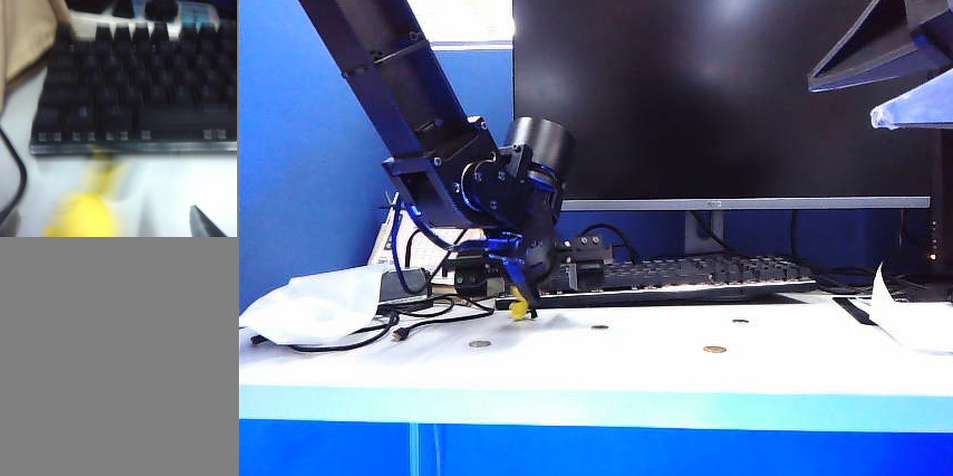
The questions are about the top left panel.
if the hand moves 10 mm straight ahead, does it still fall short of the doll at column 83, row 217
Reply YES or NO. YES.
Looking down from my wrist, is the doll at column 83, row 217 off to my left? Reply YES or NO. YES.
